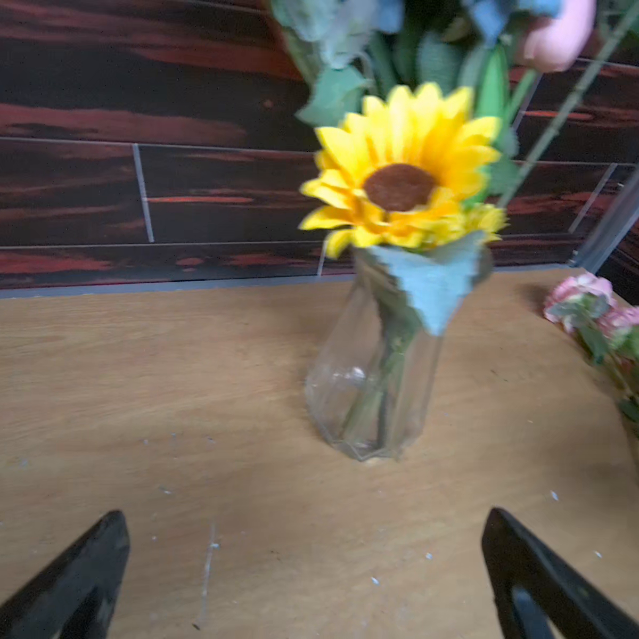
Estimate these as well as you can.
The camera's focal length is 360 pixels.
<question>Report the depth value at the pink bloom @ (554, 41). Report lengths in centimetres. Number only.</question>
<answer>19.2</answer>
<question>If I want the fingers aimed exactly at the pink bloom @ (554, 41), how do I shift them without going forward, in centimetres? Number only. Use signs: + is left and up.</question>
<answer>(-13.8, 12.9)</answer>
